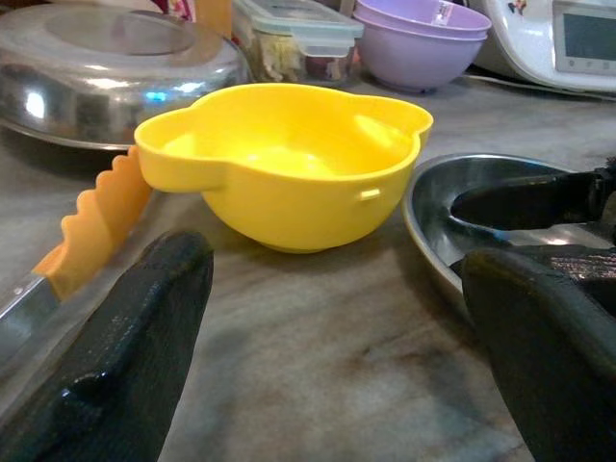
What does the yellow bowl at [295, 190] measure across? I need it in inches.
4 in
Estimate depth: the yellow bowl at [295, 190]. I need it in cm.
14 cm
